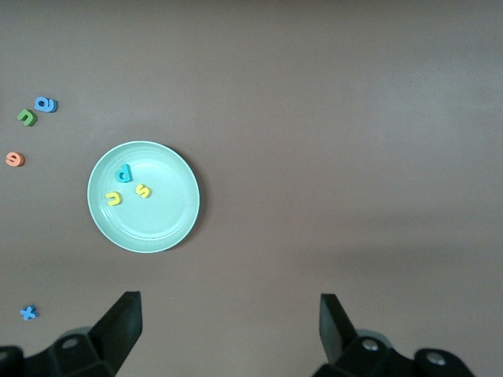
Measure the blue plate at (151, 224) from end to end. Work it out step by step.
Physical size ≈ 19.8 cm
Opposite edges: (87, 197), (199, 197)
Apparent size = 199 - 87 = 112 px
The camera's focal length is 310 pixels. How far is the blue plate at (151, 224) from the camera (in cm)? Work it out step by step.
Distance = focal length · physical size / apparent size = 310 · 19.8 / 112 = 54.8 cm
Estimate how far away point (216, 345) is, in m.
0.58
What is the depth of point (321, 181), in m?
0.54
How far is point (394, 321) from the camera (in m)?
0.57
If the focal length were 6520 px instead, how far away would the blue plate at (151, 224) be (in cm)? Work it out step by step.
Distance = focal length · physical size / apparent size = 6520 · 19.8 / 112 = 1152.6 cm
